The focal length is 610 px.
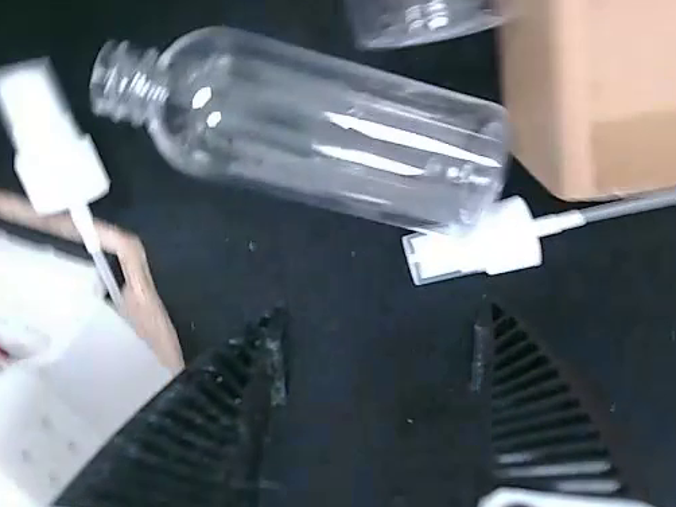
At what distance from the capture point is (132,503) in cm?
8.4

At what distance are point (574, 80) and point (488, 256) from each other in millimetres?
76

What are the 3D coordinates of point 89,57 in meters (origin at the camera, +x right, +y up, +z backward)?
(-0.076, 0.060, -0.187)

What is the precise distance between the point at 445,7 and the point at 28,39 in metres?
0.125

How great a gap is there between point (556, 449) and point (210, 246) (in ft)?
0.490

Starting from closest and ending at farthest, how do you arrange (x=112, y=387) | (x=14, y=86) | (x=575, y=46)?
(x=575, y=46) → (x=14, y=86) → (x=112, y=387)

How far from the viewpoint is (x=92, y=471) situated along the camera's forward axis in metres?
0.088

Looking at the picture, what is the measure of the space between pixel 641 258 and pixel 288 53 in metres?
0.149

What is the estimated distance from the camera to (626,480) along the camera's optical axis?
0.084m

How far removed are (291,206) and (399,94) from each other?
0.170 feet

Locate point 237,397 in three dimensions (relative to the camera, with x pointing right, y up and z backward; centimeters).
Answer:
(-1.7, -2.5, -10.6)

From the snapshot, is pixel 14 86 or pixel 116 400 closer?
pixel 14 86

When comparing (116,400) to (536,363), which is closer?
(536,363)

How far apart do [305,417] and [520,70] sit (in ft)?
0.509

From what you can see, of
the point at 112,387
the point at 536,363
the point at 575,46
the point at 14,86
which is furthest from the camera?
the point at 112,387

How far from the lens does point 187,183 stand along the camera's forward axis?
0.671ft

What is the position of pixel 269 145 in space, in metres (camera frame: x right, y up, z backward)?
(-0.022, 0.035, -0.198)

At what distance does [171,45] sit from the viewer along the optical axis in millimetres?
187

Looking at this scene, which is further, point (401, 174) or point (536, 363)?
point (401, 174)

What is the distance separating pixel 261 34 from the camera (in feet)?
0.609

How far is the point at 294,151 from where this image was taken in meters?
0.198

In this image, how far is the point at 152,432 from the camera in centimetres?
9.6

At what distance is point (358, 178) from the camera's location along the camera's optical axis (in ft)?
0.663
